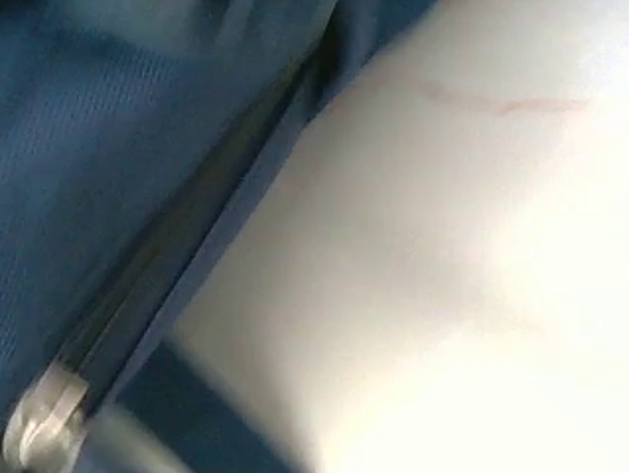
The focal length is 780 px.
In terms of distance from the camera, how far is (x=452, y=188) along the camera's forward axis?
0.779 feet

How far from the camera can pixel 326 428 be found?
218mm

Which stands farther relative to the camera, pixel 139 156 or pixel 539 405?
pixel 539 405

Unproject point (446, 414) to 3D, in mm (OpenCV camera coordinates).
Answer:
(35, 48, 212)

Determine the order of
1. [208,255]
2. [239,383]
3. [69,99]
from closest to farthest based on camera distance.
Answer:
[69,99] < [208,255] < [239,383]

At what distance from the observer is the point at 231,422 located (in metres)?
0.222

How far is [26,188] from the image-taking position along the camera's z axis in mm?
116

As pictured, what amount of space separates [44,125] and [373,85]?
0.154 metres

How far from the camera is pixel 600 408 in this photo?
0.674 feet

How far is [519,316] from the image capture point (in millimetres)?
219

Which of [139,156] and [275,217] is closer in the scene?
[139,156]

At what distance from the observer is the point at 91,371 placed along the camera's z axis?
13.9 cm

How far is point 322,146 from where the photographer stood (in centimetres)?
25.3

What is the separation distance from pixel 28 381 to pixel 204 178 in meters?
0.051

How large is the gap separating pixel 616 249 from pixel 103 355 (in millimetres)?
145

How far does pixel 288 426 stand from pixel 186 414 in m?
0.030

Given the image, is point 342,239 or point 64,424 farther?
point 342,239

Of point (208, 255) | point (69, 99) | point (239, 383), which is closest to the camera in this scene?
point (69, 99)

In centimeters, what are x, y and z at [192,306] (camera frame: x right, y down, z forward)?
(-3.8, 2.2, 24.0)

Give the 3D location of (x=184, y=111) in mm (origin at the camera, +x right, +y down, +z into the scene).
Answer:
(-23, -22, 136)

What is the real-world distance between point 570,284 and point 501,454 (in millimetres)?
50

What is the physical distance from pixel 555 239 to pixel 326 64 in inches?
3.53

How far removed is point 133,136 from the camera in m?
0.128
